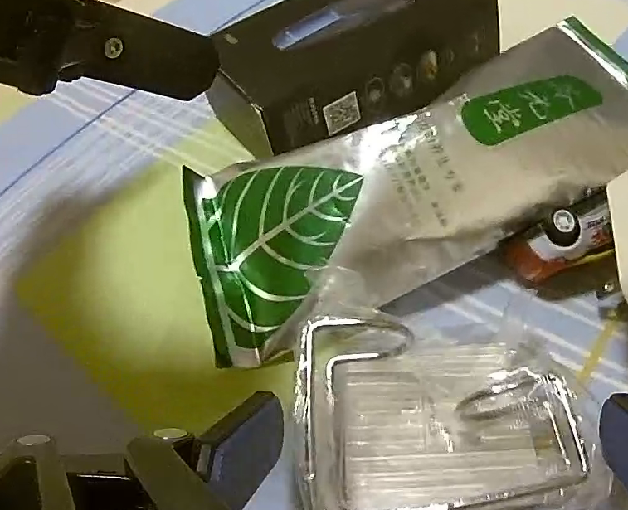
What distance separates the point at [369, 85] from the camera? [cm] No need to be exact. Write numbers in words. Twenty-five centimetres.
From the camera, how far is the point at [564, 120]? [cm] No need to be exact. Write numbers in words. Twenty centimetres.
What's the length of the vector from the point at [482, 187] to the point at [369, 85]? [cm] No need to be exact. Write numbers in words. Eight centimetres.
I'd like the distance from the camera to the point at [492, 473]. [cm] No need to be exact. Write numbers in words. Fourteen centimetres.
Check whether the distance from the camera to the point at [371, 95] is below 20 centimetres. No.
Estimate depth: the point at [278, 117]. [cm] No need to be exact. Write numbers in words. Twenty-four centimetres.
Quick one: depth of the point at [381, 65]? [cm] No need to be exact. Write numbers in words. Twenty-five centimetres.
